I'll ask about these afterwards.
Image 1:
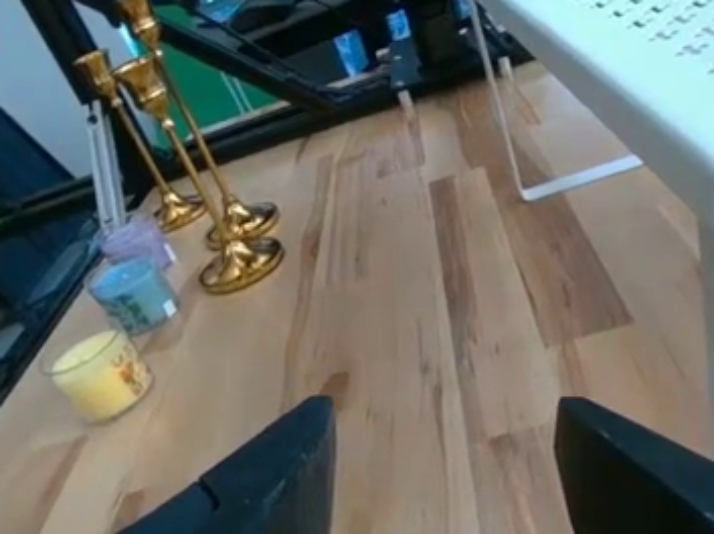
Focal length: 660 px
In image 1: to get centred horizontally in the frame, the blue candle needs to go right.
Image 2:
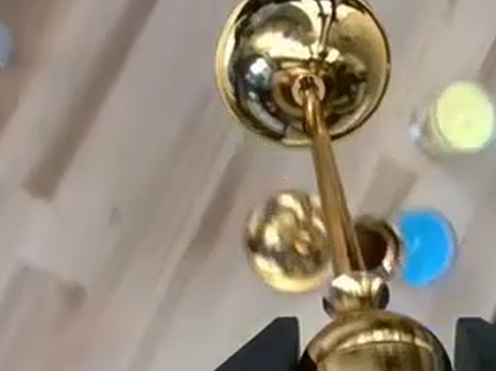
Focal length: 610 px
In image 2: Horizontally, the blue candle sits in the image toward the right.
